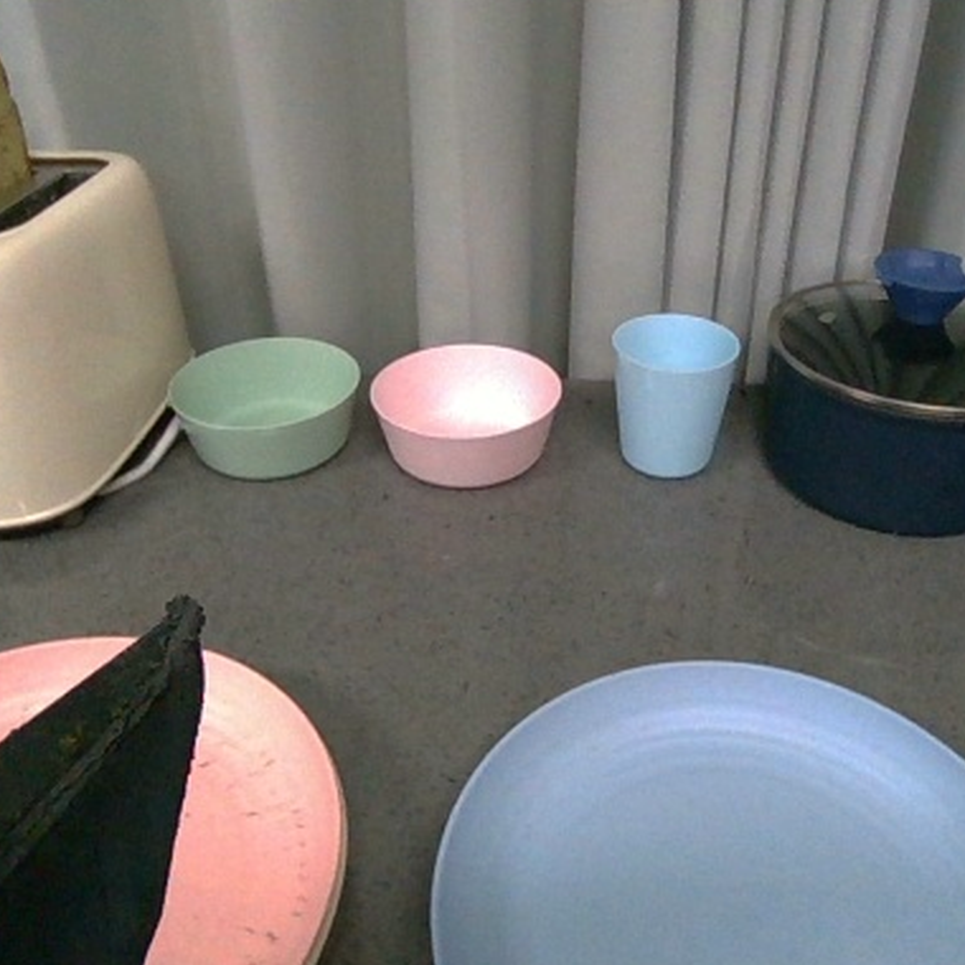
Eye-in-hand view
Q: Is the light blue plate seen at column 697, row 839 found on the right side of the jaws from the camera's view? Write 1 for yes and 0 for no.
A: 1
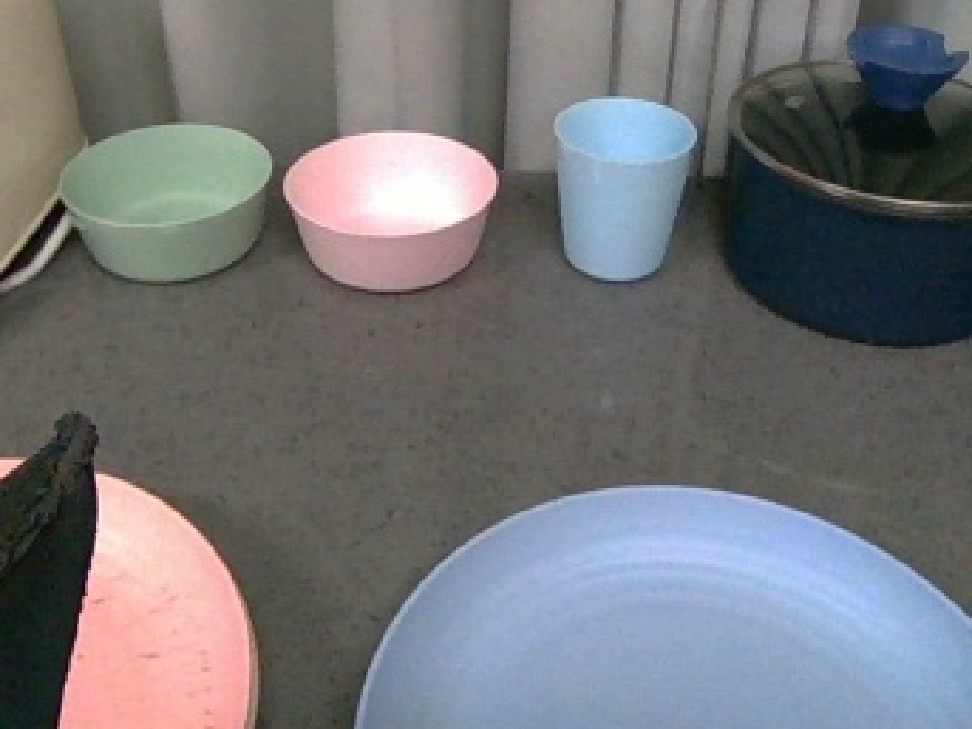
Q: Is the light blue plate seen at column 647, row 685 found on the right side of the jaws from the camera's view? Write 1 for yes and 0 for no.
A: 1
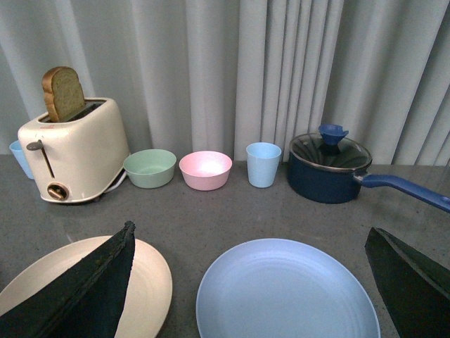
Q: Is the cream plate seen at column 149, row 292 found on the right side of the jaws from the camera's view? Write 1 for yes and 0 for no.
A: 0
